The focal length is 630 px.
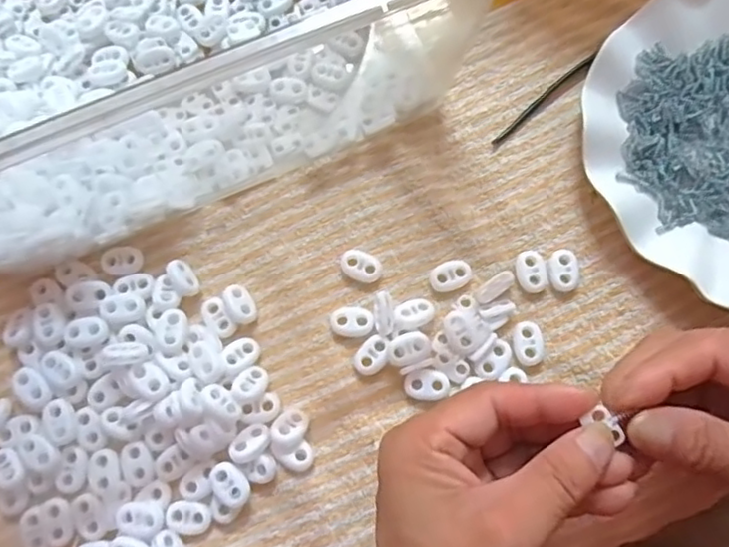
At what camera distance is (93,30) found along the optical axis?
0.372m

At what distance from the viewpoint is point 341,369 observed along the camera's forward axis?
0.325 m

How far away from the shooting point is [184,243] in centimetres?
34.3

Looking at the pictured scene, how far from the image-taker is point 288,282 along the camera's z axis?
0.337 m

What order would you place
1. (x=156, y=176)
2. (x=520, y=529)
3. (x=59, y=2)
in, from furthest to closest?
(x=59, y=2), (x=156, y=176), (x=520, y=529)

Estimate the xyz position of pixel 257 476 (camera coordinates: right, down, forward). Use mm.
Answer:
(-52, 98, 305)

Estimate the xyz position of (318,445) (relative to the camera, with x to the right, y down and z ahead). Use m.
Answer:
(-0.023, 0.086, 0.317)

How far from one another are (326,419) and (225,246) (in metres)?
0.109

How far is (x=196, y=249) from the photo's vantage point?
0.344 m

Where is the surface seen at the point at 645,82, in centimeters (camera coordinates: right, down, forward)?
(15.4, -10.5, 34.6)

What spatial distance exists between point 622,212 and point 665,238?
0.028 metres

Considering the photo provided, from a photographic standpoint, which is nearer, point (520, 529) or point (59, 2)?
point (520, 529)

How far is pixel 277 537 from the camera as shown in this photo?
1.006ft

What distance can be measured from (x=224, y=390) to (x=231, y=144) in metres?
0.137

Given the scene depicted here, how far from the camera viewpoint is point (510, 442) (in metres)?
0.277

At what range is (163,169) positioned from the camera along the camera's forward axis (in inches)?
13.59

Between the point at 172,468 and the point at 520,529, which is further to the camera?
the point at 172,468

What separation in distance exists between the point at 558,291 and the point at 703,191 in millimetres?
95

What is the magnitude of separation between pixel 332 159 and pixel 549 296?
0.463 ft

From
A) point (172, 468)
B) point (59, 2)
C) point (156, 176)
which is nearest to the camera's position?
point (172, 468)

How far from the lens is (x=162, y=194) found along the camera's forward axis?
338 mm

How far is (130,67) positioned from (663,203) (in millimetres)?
307

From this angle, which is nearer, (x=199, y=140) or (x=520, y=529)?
(x=520, y=529)
